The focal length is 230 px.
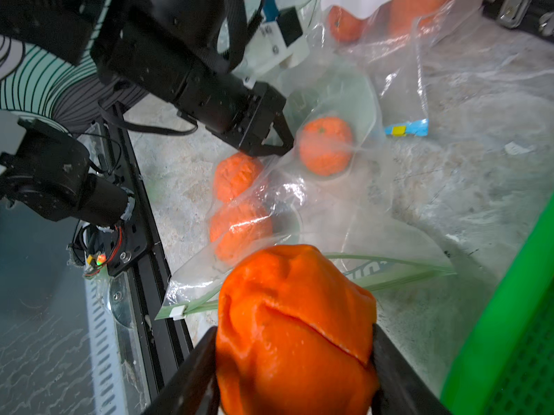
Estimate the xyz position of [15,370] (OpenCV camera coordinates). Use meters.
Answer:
(-0.350, 0.204, 0.338)

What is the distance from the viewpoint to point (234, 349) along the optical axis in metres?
0.08

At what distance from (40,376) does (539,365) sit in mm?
530

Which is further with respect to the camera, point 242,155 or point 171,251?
point 171,251

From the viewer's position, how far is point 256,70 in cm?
23.6

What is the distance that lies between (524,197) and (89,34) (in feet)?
1.20

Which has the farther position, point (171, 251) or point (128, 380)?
point (171, 251)

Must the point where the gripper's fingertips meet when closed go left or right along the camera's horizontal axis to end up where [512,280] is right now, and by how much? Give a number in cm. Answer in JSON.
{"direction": "right", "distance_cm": 13.5}

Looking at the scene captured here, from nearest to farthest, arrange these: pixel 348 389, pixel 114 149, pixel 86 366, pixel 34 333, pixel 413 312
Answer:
pixel 348 389
pixel 413 312
pixel 86 366
pixel 34 333
pixel 114 149

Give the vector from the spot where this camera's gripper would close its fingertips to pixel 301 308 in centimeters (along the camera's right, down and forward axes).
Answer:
(0.2, -1.9, -1.9)

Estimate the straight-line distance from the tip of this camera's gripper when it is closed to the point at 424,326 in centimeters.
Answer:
16.8

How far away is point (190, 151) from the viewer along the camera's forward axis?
1.306 ft

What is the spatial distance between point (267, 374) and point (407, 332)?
185 millimetres

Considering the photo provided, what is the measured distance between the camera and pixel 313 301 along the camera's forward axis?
7.8 cm

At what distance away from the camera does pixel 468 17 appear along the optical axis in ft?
1.01

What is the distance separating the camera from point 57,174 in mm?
284

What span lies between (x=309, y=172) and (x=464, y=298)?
188mm

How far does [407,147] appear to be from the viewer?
26.8cm

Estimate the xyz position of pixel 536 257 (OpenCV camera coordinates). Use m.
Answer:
(0.155, 0.028, 0.131)

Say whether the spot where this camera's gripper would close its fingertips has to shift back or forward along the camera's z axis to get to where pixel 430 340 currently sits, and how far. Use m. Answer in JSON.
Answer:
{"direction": "forward", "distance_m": 0.098}

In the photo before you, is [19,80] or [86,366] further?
[19,80]

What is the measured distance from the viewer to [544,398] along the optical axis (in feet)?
0.51

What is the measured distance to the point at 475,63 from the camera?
0.28 metres

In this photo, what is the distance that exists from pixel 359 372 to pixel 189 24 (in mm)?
204

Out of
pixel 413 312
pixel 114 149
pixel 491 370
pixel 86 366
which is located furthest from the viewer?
pixel 114 149

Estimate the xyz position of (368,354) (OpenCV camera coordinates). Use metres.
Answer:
(0.031, 0.046, 0.077)

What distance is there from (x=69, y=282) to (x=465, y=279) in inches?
20.19
